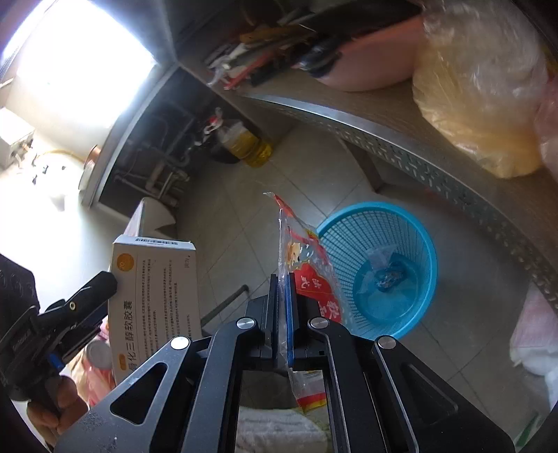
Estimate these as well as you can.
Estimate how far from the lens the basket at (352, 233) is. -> Close to 46.5 cm.
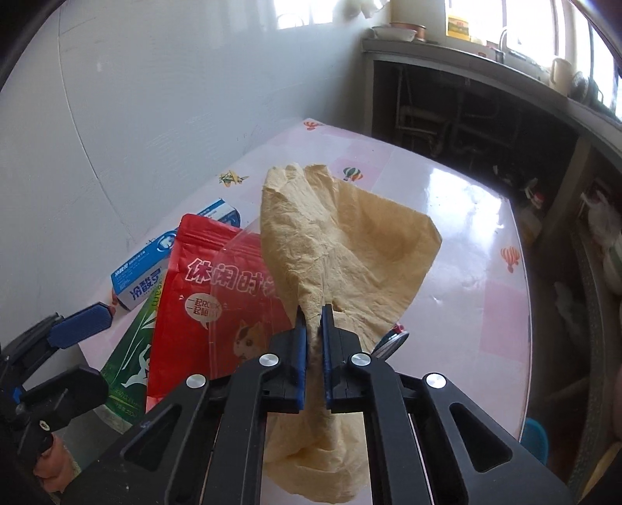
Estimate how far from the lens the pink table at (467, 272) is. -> Close to 25.3 cm.
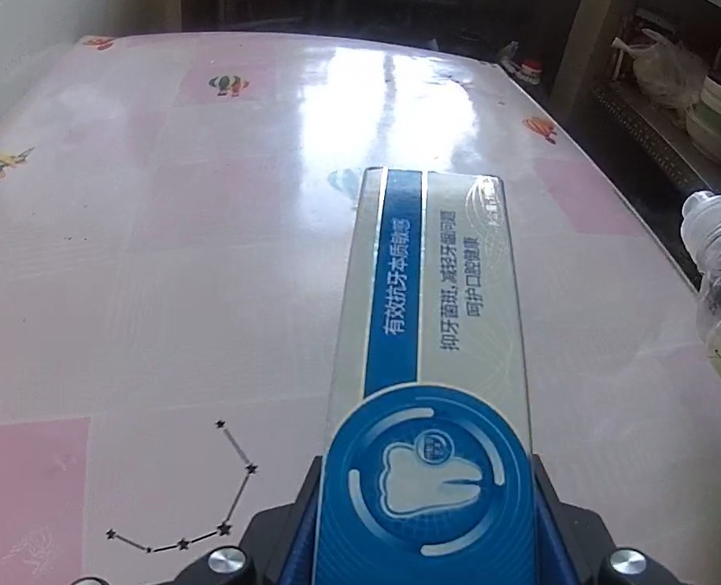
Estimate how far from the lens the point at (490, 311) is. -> Close to 11.9 cm.
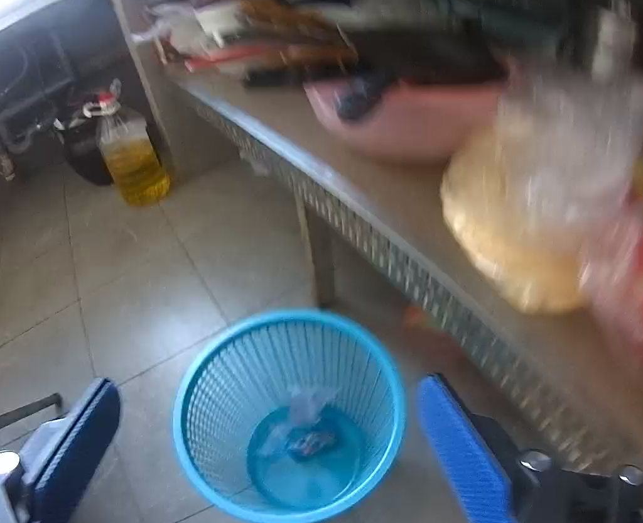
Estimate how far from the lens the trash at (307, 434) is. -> Close to 55.0 cm.
